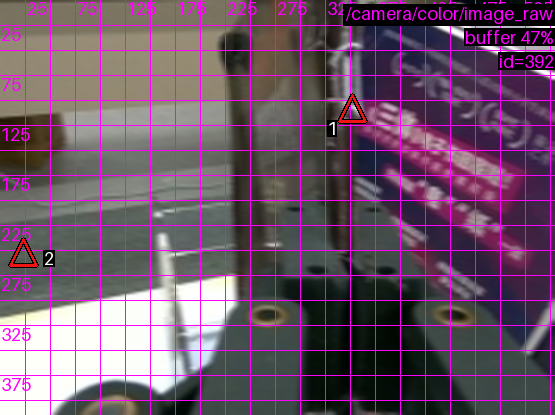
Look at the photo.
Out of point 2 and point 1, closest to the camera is point 1.
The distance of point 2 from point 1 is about 1.571 metres.
